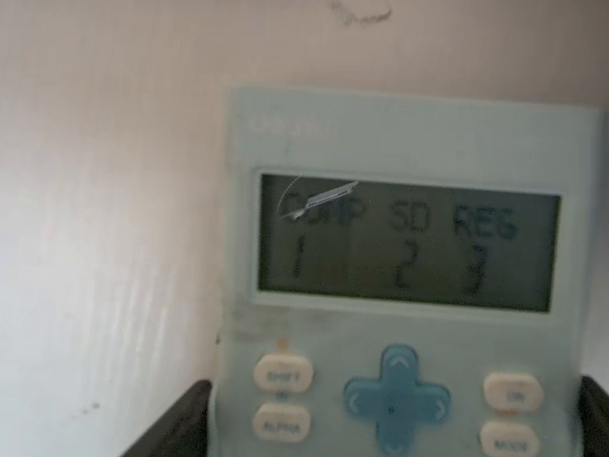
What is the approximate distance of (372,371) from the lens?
0.260 ft

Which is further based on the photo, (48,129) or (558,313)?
(48,129)

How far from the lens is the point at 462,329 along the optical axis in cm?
7.4

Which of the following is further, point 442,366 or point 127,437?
point 127,437

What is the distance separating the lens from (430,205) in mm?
71

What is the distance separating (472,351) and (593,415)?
0.095 ft

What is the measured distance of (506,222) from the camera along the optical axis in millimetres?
69

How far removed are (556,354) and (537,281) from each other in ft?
0.045

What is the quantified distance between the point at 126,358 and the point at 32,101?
58mm

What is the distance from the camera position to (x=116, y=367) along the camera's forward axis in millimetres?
108

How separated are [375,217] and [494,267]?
2.4cm

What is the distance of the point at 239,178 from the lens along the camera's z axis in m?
0.077

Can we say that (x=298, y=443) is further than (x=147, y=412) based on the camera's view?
No

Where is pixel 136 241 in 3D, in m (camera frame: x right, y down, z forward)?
(-0.037, 0.002, 0.102)

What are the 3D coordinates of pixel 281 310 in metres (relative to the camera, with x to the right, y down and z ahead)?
(-0.003, 0.014, 0.081)

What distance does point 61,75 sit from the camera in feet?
0.314

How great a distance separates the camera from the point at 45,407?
0.367 ft

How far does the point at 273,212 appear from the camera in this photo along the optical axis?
0.254ft

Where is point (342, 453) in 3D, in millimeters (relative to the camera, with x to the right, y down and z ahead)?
(8, 40, 83)

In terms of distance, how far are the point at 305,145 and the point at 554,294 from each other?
5.4cm

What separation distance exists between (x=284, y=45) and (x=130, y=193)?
4.7cm
